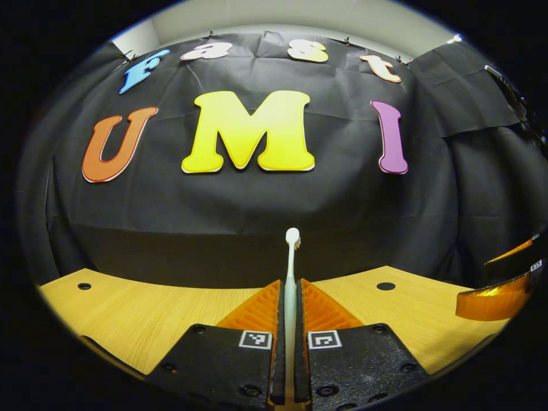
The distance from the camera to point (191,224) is 42.2 centimeters.
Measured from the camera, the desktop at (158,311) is 27.7 centimeters away.
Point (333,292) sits 40.5 centimeters from the camera.
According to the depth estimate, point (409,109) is 53.3 centimeters from the camera.
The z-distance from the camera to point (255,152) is 46.3 centimeters.
